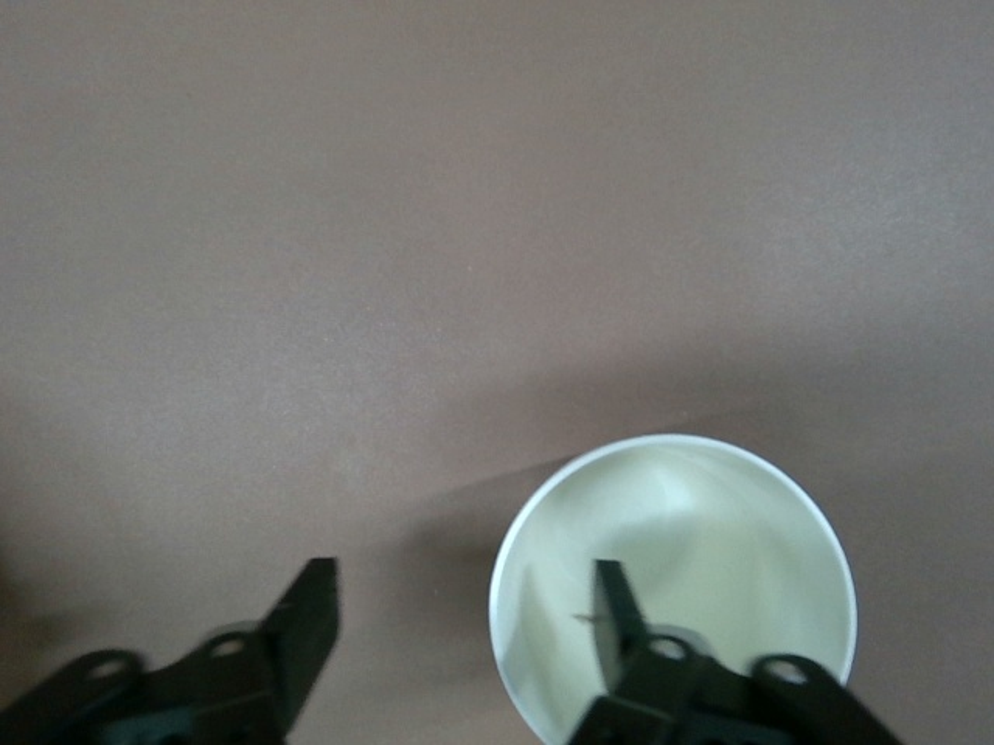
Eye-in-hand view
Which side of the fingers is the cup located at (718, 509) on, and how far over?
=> Best guess: 80 millimetres right.
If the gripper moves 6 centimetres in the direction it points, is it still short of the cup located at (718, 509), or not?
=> No
